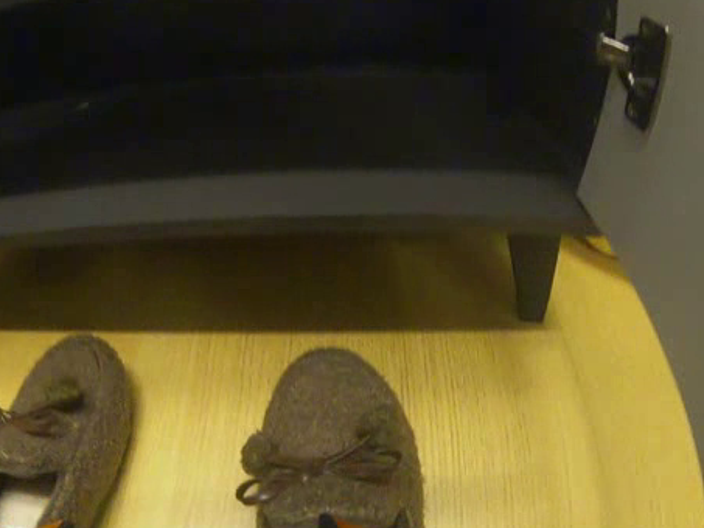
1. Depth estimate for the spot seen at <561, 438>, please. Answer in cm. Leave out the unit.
29.8
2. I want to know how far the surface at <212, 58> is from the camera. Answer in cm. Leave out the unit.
35.5
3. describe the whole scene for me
two fuzzy grey-brown slippers with little bows and pom-poms sit on a light wood-grain surface. behind them is a dark grey cabinet raised off the surface, with its door swung open on the right. the inside of the cabinet is too dark to make out much.
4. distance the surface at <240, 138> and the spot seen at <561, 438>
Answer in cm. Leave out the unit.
30.4
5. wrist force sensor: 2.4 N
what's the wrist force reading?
2.4 N
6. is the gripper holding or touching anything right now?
small orange bits show at the bottom edge by the slippers, but it's not clear if they're gripping them.
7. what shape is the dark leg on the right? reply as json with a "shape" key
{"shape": "tapered, narrower at the bottom"}
